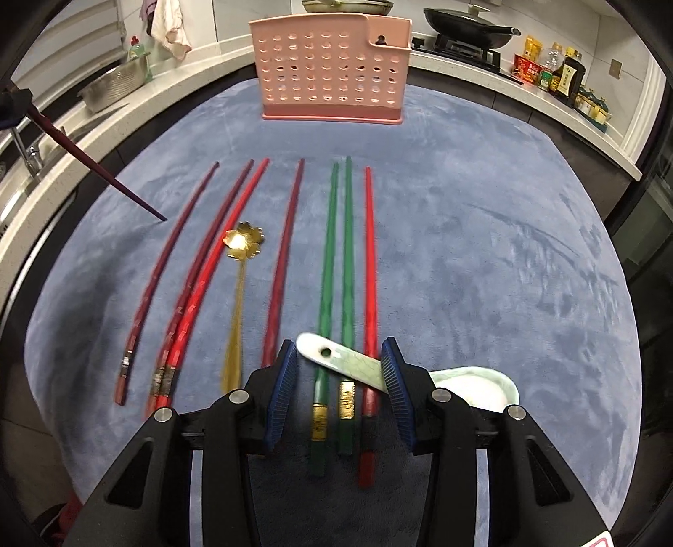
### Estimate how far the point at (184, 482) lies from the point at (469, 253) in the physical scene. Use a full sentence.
The actual distance between the point at (469, 253) and the point at (184, 482) is close to 0.209 m.

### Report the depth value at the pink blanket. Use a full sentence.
I can't tell, because I don't see any pink blanket.

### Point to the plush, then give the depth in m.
I don't see any plush in this image.

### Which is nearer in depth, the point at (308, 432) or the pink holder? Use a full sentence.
Between the point at (308, 432) and the pink holder, the one more in the foreground is the point at (308, 432).

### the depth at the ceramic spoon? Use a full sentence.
The distance from the camera to the ceramic spoon comes out to 0.130 m.

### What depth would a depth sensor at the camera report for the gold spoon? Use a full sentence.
The distance from the camera to the gold spoon comes out to 0.167 m.

